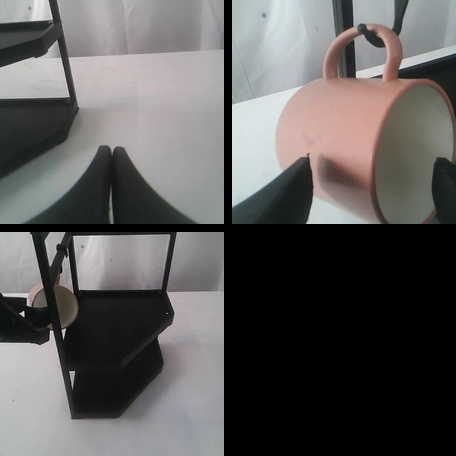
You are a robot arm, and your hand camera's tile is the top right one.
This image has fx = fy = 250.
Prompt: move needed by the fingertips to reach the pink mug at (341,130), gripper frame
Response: left 16 millimetres; up 20 millimetres; forward 8 millimetres

